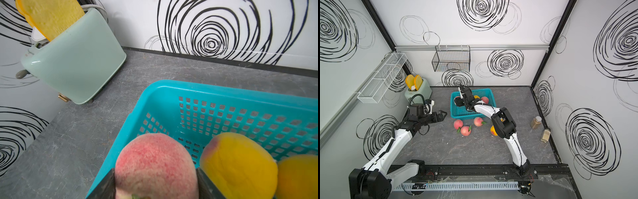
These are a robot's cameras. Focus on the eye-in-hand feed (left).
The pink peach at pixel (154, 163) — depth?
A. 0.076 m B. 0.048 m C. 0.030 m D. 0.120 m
A
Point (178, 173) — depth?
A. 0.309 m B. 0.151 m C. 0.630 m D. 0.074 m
D
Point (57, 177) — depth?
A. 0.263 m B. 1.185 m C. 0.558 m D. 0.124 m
A
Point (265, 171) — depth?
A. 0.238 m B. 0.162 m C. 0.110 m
C
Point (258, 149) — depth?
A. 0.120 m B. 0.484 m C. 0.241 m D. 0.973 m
A
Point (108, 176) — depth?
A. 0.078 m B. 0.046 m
A
